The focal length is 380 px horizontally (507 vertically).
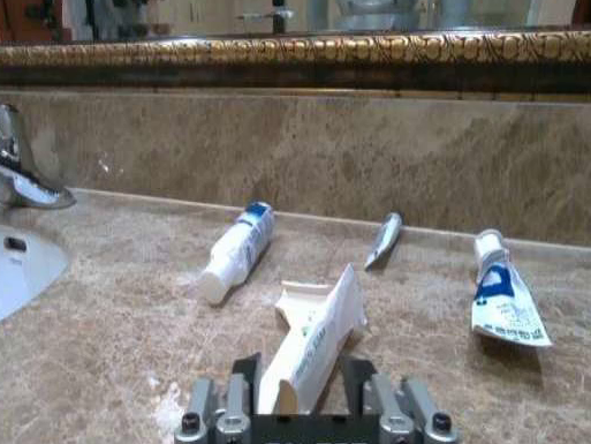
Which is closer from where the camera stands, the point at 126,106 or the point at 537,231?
the point at 537,231

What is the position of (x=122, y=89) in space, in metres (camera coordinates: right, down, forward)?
(-0.267, -0.153, 0.576)

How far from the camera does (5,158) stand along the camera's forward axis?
53.8cm

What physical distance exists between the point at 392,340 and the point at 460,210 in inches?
9.01

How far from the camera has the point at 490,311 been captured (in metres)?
0.32

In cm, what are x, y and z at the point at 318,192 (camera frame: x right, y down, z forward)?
(3.1, -3.0, 52.0)

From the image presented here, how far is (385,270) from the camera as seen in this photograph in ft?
1.32

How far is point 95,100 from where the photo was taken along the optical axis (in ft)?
1.94

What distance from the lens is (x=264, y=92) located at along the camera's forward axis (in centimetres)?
51.5

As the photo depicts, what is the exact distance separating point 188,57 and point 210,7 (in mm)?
2191

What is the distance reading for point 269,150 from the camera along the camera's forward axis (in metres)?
0.53

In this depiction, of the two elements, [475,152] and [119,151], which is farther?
[119,151]

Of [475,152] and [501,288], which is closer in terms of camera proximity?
[501,288]

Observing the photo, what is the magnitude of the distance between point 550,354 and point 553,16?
54.31 inches

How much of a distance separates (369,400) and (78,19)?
1.63 metres

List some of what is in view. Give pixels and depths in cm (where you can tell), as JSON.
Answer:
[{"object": "white tube", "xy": [236, 250], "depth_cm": 36.0}, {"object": "blue-marked tube", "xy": [505, 300], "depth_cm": 33.2}, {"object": "flat white packet", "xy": [315, 324]}, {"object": "thin stick", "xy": [383, 239], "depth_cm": 41.5}]

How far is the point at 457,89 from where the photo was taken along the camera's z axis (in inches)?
17.65

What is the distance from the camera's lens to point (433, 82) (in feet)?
1.48
